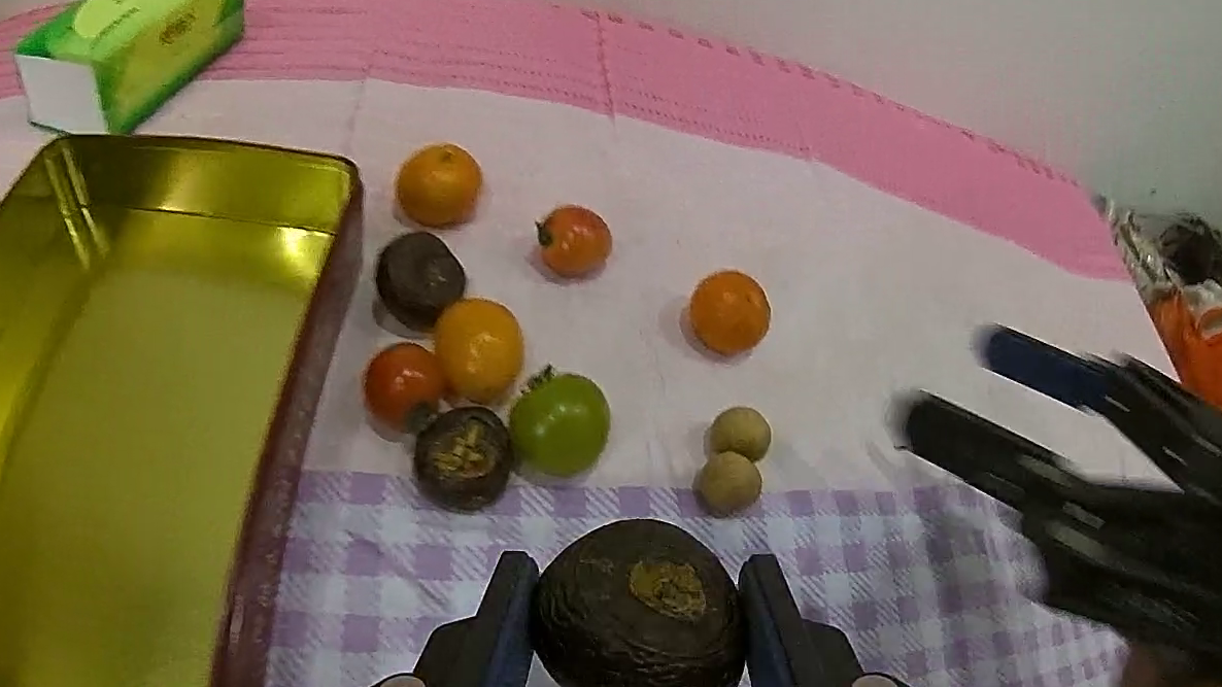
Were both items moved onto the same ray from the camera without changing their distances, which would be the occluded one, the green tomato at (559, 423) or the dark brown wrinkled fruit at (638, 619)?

the green tomato

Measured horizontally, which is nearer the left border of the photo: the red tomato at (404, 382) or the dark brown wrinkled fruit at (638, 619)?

the red tomato

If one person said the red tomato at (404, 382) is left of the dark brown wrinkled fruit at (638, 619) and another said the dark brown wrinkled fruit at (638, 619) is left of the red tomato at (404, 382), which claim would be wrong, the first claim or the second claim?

the second claim

